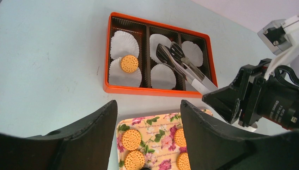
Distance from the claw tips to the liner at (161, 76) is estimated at 29.6 cm.
